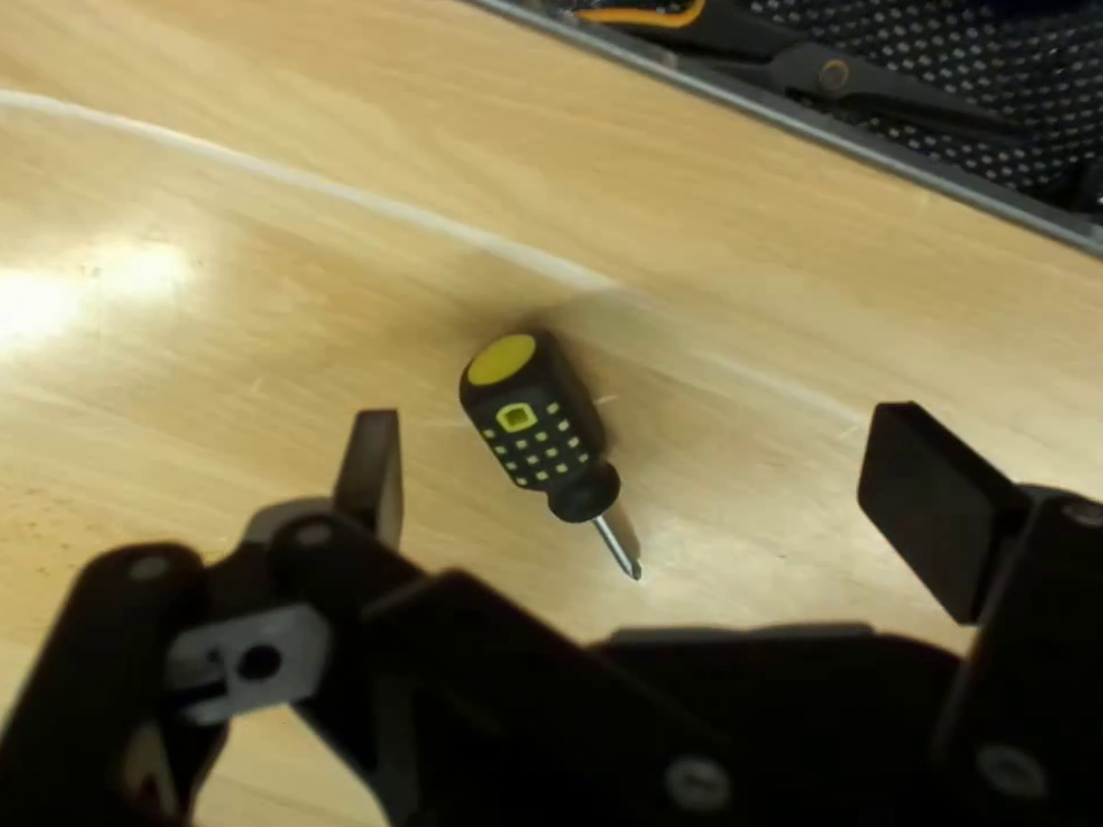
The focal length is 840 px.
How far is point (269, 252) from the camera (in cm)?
24.3
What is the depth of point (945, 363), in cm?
24.2
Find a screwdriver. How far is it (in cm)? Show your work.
Location: (522, 392)
Edges: (522, 488), (605, 435)
Span in pixels = √((605 − 522)² + (488 − 435)²) = 98 px
True span ≈ 2.8 cm
Depth = focal length × true span / span in pixels = 840 × 2.8 / 98 = 24.0 cm
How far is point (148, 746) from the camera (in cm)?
8.7
